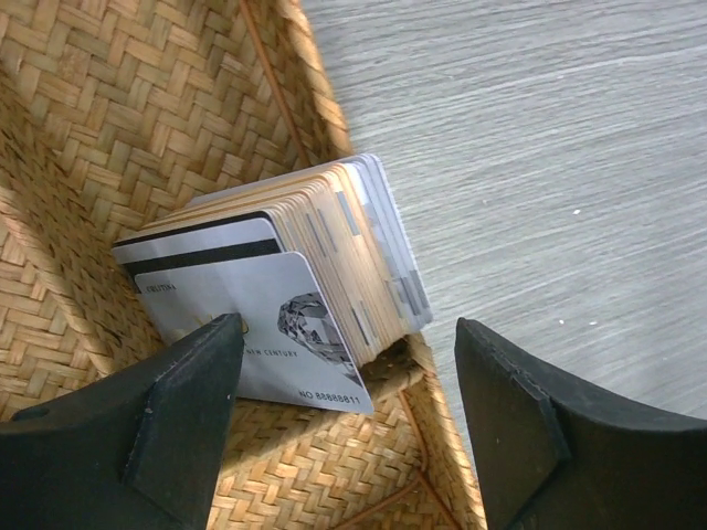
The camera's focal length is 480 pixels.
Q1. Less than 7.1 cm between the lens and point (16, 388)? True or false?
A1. False.

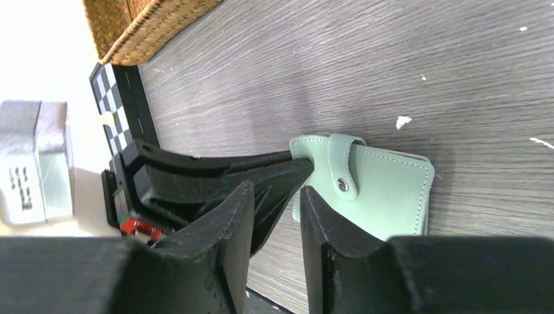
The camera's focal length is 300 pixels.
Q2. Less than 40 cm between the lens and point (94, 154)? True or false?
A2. False.

